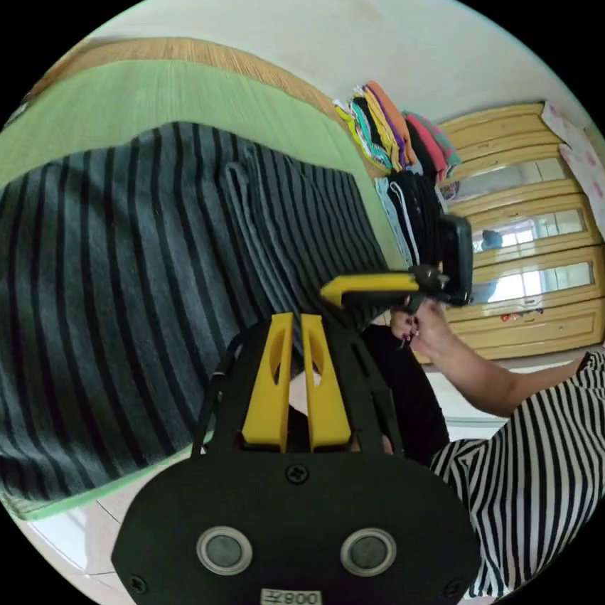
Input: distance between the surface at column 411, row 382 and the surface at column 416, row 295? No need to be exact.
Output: 0.33 m.
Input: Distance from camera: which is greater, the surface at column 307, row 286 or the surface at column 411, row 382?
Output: The surface at column 411, row 382.
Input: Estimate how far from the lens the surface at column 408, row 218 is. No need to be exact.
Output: 0.65 m.
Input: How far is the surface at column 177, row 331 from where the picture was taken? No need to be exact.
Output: 0.16 m.
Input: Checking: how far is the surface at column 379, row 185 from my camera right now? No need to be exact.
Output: 0.69 m.
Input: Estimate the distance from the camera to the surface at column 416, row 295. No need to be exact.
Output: 0.20 m.
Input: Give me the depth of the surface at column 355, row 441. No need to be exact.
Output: 0.06 m.
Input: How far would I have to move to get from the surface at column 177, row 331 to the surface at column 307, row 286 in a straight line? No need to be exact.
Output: 0.17 m.
